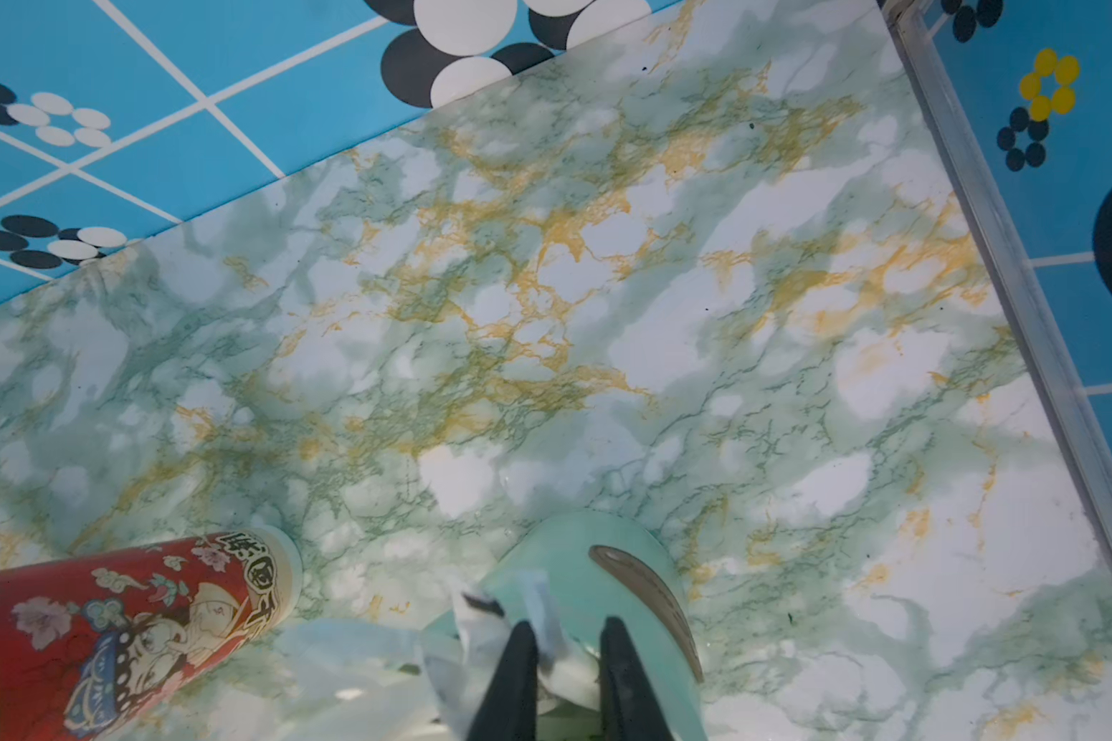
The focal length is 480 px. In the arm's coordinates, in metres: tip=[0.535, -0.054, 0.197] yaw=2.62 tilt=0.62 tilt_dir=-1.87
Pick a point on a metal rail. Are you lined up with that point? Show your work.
Metal rail: pixel (1031, 325)
Spot straight below the gripper: (556, 647)
Error right in the picture ≈ 0.234 m
Error up in the picture ≈ 0.101 m
Picture right, in the arm's axes = (cos(yaw), sin(yaw)) = (cos(2.62), sin(2.62)) = (-0.867, 0.498)
Picture up, in the arm's axes = (-sin(yaw), cos(yaw)) = (-0.498, -0.867)
Move = error right · picture right + error up · picture up = 0.234 · (-0.867, 0.498) + 0.101 · (-0.498, -0.867) = (-0.253, 0.029) m
Goal = tip + move = (0.535, -0.054) + (-0.253, 0.029) = (0.282, -0.025) m
Distance to move = √((-0.253)² + 0.029²) = 0.255 m
Lined up (within 0.02 m)? 0.255 ≥ 0.02, so no
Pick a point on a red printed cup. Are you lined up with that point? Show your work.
Red printed cup: pixel (138, 623)
Spot straight below the gripper: (556, 647)
Error right in the picture ≈ -0.186 m
Error up in the picture ≈ -0.032 m (measured in the arm's xy plane; from this camera angle, the point appears above the landing spot)
Picture right, in the arm's axes = (cos(yaw), sin(yaw)) = (cos(2.62), sin(2.62)) = (-0.867, 0.498)
Picture up, in the arm's axes = (-sin(yaw), cos(yaw)) = (-0.498, -0.867)
Move = error right · picture right + error up · picture up = -0.186 · (-0.867, 0.498) + (-0.032) · (-0.498, -0.867) = (0.177, -0.065) m
Goal = tip + move = (0.535, -0.054) + (0.177, -0.065) = (0.712, -0.119) m
Distance to move = √(0.177² + (-0.065)²) = 0.189 m
Lined up (within 0.02 m)? 0.189 ≥ 0.02, so no
